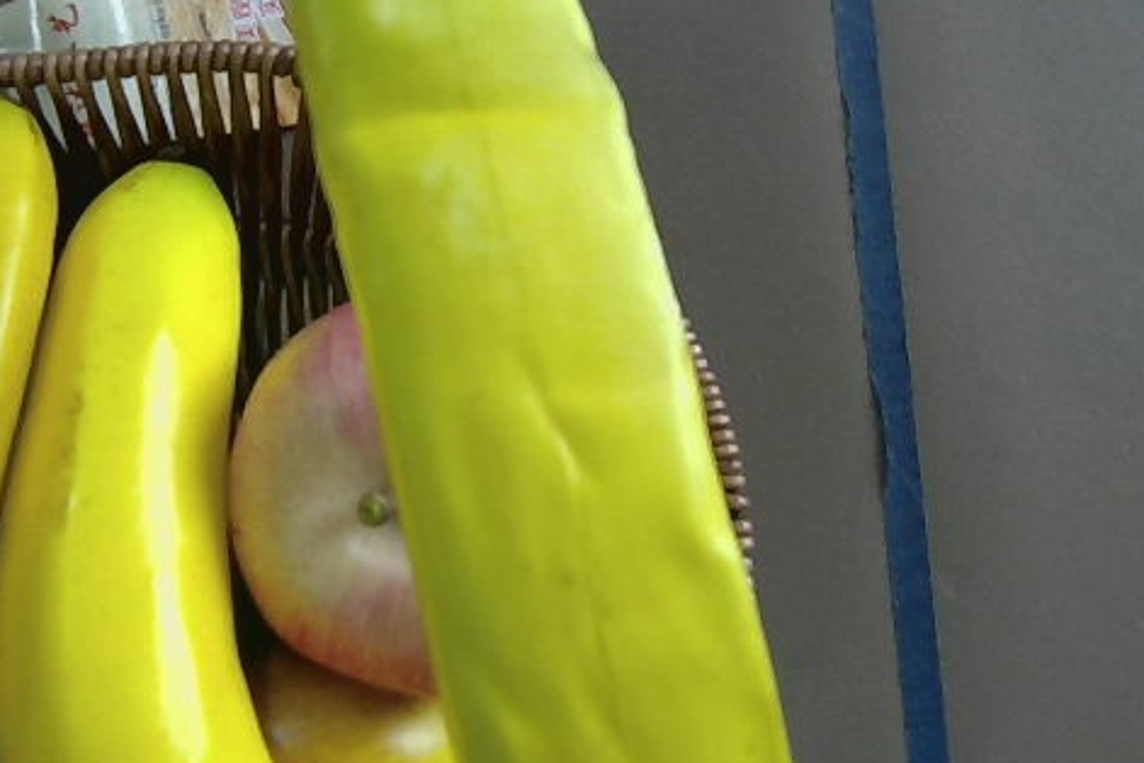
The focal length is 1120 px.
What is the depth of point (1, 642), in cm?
18.5
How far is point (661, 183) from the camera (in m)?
0.28
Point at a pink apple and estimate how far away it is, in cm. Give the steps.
Position in the image: (314, 513)
Edges: (277, 352), (348, 675)
Span in pixels = sqrt((348 - 277)^2 + (675 - 352)^2) = 331 px
Actual span ≈ 6.1 cm
Distance = focal length * actual span / span in pixels = 1120 * 6.1 / 331 = 20.6 cm
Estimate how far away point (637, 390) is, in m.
0.13
